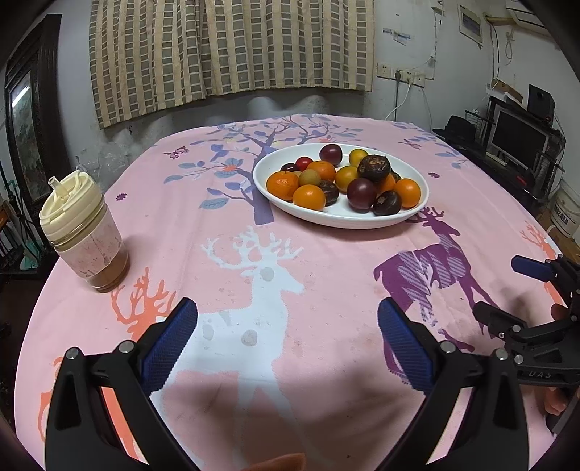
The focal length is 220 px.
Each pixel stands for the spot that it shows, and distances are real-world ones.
The point at column 234, row 304 and the point at column 255, row 80 are 105.6 cm apart.
The point at column 394, row 73 and the point at column 120, row 325 are 145.2 cm apart.
The point at column 362, row 130 and the point at column 315, row 346 are 60.9 cm apart.
The distance between the camera and the point at column 173, row 73 comes out to 67.6 cm.
The depth of the point at column 255, row 80 is 86.0 cm.
From the viewpoint of this photo, the point at column 362, row 130 is 57.3 cm away.
Relative to the camera, the point at column 394, row 73 sits at a depth of 87.9 cm.
The camera depth at the point at column 120, row 325 is 16.1 cm.
